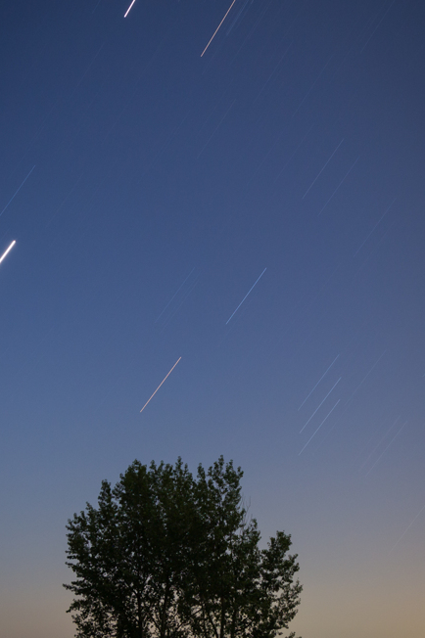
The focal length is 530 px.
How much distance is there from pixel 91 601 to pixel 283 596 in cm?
952

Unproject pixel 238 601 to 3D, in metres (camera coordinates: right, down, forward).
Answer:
(1.24, 13.95, 23.00)

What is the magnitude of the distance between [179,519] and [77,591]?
6451mm

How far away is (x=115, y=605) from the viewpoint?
2367cm

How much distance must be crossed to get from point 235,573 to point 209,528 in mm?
2481

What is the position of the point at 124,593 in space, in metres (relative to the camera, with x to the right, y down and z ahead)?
(-4.35, 14.32, 24.06)

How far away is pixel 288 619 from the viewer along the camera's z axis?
76.4 feet

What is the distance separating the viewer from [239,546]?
24639 mm

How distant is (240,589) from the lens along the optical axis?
23297mm

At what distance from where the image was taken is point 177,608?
23554mm

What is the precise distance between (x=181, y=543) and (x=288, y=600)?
229 inches

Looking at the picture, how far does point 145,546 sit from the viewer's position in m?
25.2

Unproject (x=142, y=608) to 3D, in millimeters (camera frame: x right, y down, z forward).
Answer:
(-3454, 14988, 23898)

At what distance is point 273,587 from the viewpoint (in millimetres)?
23959

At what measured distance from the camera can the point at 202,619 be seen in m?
23.3

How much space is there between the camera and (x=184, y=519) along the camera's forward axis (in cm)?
2459

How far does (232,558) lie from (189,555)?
2.15m

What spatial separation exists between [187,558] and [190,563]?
0.90ft
